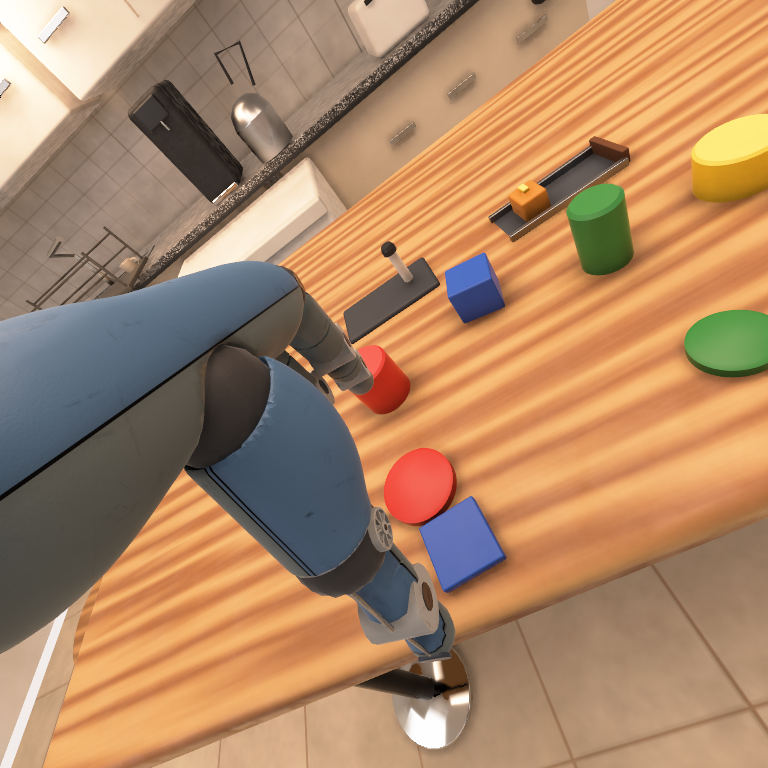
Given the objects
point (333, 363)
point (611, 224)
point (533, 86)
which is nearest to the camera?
point (333, 363)

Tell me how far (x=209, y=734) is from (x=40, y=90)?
2.668 meters

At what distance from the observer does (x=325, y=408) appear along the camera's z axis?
12.9 cm

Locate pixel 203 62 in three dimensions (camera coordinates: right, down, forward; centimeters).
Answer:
(-105.8, -188.4, 228.4)

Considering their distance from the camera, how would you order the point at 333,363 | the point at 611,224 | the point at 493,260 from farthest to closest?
the point at 493,260 → the point at 611,224 → the point at 333,363

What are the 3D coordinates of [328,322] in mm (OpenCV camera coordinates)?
(-32, -36, 227)

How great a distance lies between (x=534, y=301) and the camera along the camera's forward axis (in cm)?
49.7

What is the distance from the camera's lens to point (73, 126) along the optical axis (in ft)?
7.130

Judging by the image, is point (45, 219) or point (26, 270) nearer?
point (45, 219)

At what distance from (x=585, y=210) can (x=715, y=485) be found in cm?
29.0

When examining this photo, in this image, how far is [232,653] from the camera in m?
0.449

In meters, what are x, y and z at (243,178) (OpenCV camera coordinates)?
(-0.795, -1.163, 2.206)

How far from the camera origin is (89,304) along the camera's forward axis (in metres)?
0.093

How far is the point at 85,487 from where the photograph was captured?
0.070 metres

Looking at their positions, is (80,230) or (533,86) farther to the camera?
(80,230)

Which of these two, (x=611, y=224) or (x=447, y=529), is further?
(x=611, y=224)

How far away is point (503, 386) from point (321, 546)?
1.185ft

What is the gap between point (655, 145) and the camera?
53.5 cm

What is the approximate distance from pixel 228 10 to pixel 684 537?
10.101 feet

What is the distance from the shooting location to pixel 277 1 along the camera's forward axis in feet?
7.150

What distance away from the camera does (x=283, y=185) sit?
2.021m

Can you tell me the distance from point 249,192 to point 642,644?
244.5cm

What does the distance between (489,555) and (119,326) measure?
342 millimetres
